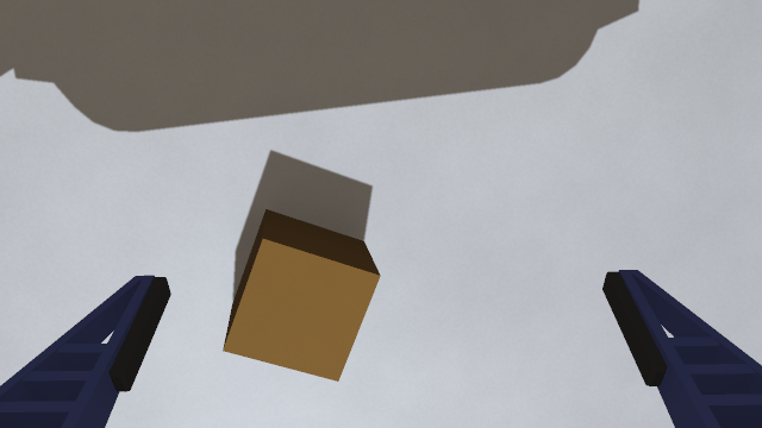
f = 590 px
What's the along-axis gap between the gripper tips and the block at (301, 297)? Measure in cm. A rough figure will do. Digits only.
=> 2
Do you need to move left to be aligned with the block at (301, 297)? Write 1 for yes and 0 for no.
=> 1
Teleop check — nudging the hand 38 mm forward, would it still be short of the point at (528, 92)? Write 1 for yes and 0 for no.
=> 1
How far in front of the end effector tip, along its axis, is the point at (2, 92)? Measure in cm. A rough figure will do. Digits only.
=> 6
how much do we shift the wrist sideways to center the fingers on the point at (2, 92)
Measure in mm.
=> left: 91
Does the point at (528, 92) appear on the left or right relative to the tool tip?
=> right
